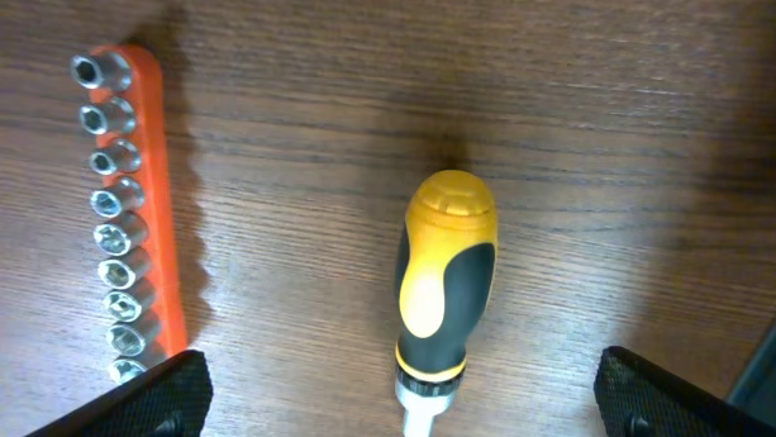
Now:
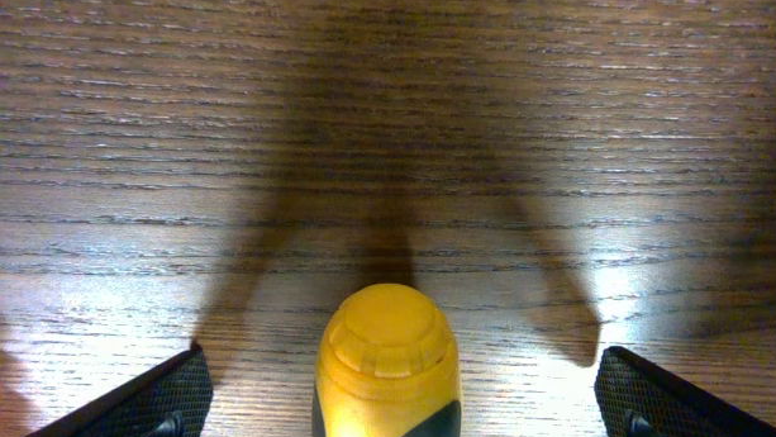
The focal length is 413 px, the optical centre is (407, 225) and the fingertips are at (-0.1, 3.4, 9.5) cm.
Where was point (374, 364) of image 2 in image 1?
[446, 206]
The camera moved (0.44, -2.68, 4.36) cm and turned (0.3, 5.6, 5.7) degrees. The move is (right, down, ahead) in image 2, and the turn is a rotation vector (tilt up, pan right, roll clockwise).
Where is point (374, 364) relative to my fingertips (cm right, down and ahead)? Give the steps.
In image 1: (446, 206)
Lens distortion: small
Without the rotation = (446, 206) rotated by (-0.3, -5.6, -5.7) degrees = (404, 206)
Shift in y = 206 - 364 = -158 px
Pixels from centre = 206 - 225 = -19 px
Depth = (focal length · move down - pixels from centre · move ahead) / shift = (413 · (-2.68) - (-19) · 4.36) / (-158) = (-1106.84 - (-82.84)) / (-158) = -1024 / (-158) = 6.5 cm
Right of the camera = (x - centre x) · depth / focal length = (374 - 407) · 6.5 / 413 = -0.5 cm
Down from the camera = (y - centre y) · depth / focal length = (364 - 225) · 6.5 / 413 = 2.2 cm
From the fingertips = (right, down, depth) - fingertips = (-0.5, 2.2, 6.5) - (-0.1, 3.4, 9.5) = (-0.4, -1.2, -3.0) cm
Between the fingers? no
